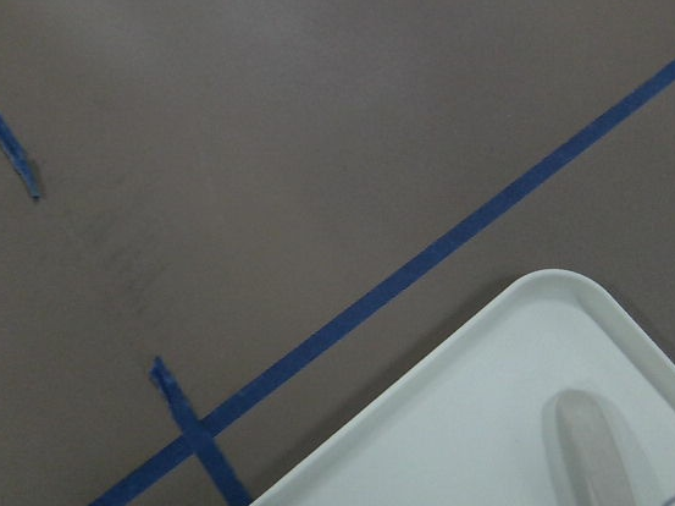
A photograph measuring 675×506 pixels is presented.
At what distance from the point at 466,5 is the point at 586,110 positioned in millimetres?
93

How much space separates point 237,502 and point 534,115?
0.249m

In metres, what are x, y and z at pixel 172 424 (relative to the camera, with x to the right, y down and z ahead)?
(-0.075, 0.078, 0.259)

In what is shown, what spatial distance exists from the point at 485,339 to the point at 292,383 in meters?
0.095

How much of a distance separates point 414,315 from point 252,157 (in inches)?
4.65

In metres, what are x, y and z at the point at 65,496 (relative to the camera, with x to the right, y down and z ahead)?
(-0.120, 0.107, 0.249)

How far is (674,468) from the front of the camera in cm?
26.0

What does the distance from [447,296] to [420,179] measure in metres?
0.064

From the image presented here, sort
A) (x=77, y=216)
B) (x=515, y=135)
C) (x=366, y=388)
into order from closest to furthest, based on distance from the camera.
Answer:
(x=366, y=388)
(x=77, y=216)
(x=515, y=135)

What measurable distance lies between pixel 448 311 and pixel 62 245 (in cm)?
19.4

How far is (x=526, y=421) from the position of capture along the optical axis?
264 millimetres

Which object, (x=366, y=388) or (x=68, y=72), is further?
(x=68, y=72)

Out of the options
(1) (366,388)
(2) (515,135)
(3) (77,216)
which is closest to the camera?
(1) (366,388)

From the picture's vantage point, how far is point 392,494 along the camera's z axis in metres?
0.252

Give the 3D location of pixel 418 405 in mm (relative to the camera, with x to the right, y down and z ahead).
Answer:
(38, 71, 264)

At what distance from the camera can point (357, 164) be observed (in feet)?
0.988

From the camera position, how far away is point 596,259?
290 mm

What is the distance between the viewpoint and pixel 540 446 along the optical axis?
0.261 metres

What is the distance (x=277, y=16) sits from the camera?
327 mm

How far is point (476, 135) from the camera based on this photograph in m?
0.309

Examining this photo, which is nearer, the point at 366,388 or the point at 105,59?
the point at 366,388

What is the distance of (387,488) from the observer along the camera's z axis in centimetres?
25.3

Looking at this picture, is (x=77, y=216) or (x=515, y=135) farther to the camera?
(x=515, y=135)
